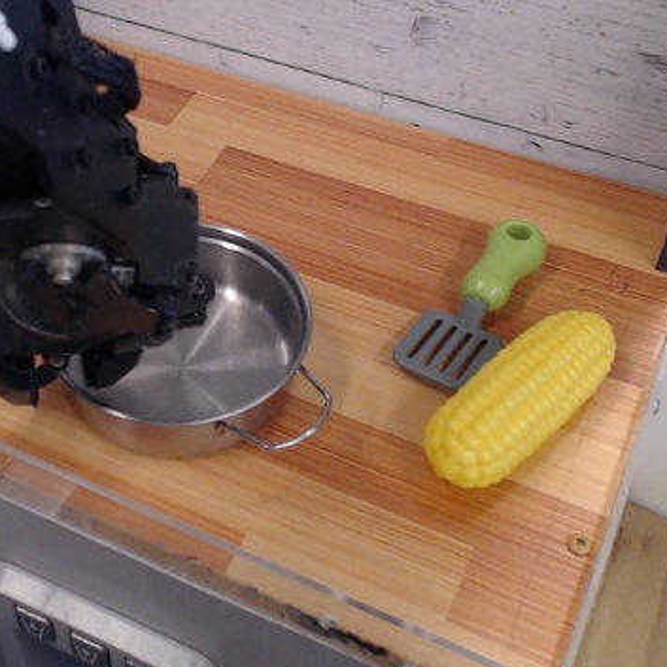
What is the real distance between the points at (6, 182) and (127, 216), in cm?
3.3
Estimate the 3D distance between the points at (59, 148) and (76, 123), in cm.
1.2
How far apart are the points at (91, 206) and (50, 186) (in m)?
0.015
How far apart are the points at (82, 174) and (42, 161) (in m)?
0.014
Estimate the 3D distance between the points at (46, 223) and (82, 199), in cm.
1.3
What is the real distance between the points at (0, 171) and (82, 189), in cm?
1.7
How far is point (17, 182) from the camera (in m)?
0.235
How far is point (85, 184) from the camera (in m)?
0.238
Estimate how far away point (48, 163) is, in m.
0.224
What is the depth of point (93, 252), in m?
0.262
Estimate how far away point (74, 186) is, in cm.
23.3
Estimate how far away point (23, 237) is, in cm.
25.1
